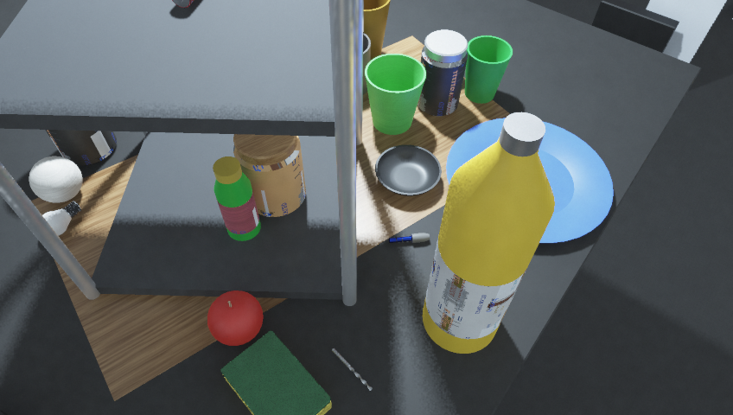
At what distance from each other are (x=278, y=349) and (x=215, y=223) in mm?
201

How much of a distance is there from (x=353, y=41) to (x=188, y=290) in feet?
1.333

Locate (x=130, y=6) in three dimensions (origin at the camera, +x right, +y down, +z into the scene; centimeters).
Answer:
(-22.2, -18.9, 50.7)

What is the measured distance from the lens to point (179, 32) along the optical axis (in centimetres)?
48.4

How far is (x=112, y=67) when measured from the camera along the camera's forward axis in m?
0.453

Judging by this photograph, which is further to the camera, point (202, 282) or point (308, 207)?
point (308, 207)

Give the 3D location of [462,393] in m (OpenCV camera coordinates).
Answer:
(0.103, 0.201, 0.582)

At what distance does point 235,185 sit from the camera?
60.5 cm

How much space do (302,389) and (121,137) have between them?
490mm

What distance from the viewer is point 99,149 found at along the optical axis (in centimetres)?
75.9

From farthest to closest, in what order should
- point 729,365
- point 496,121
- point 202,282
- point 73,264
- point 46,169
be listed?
point 729,365
point 496,121
point 46,169
point 202,282
point 73,264

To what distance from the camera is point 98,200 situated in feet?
2.412

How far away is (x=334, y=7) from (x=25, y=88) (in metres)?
0.278

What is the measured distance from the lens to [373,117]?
2.650 ft

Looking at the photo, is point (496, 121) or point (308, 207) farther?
point (496, 121)

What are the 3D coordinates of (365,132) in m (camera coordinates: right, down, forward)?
(-0.002, -0.114, 0.820)

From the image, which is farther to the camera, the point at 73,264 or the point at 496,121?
the point at 496,121

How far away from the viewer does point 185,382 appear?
585 millimetres

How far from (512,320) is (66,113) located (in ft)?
1.651

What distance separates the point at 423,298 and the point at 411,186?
17.3 centimetres

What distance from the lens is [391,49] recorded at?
0.946 meters

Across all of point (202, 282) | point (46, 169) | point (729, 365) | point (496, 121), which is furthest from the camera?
point (729, 365)

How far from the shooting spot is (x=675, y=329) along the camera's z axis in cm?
160.9
